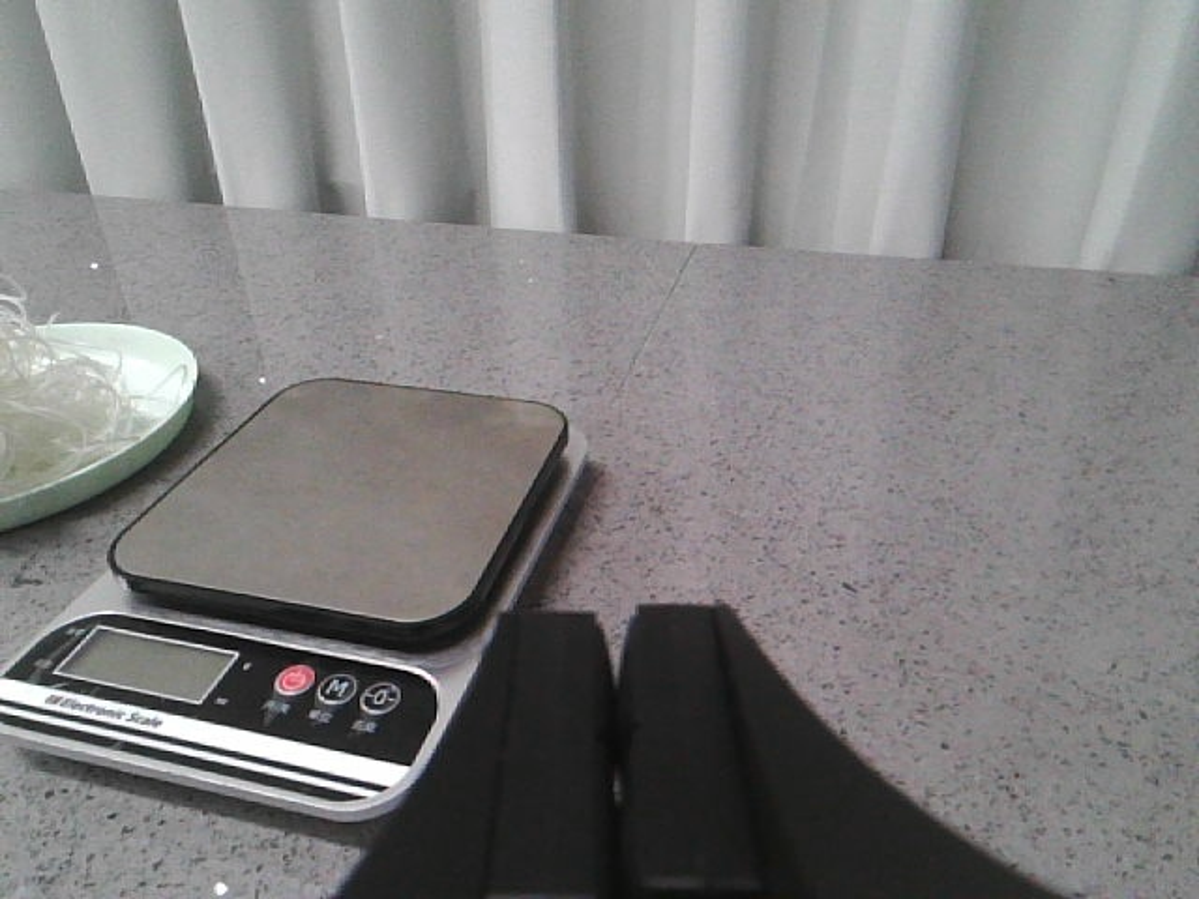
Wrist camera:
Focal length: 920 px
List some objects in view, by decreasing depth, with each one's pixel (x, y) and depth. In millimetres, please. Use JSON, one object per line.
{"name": "white curtain", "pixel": [1018, 132], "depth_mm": 622}
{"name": "pale green plate", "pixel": [156, 368], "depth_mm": 505}
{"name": "white rice noodles", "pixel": [64, 407], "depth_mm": 405}
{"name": "digital kitchen scale", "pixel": [298, 622], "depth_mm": 305}

